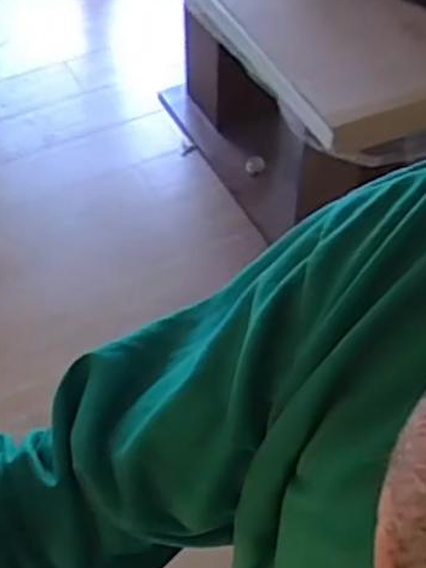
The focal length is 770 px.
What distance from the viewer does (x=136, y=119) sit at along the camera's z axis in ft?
8.564

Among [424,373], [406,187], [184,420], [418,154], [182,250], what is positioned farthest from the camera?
[182,250]

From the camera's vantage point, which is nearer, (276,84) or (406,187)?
(406,187)

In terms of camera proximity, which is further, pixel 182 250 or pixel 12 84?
pixel 12 84

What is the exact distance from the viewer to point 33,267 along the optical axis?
7.053 feet

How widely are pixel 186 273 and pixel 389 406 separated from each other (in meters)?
1.883

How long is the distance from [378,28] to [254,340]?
1285mm

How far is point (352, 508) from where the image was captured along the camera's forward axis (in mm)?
271

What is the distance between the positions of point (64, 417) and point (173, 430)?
0.063 meters

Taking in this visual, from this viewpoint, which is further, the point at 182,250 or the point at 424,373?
the point at 182,250

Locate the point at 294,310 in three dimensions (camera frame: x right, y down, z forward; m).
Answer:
(0.031, 0.011, 0.297)

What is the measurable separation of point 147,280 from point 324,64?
90.9cm

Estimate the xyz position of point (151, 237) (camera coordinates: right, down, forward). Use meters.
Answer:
(-0.174, -0.128, 2.188)

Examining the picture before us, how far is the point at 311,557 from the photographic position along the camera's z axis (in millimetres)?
295

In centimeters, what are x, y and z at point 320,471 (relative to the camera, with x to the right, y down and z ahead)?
(4.0, 7.0, 28.4)

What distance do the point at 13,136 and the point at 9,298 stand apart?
0.663 m

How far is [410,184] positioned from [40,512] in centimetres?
23.2

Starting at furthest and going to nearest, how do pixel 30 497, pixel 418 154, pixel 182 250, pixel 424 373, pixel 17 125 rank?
1. pixel 17 125
2. pixel 182 250
3. pixel 418 154
4. pixel 30 497
5. pixel 424 373

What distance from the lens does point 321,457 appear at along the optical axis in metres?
0.283

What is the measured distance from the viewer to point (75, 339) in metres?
2.065

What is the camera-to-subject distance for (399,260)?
266 millimetres

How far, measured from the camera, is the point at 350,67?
1390 mm

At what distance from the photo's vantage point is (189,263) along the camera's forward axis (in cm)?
214.7
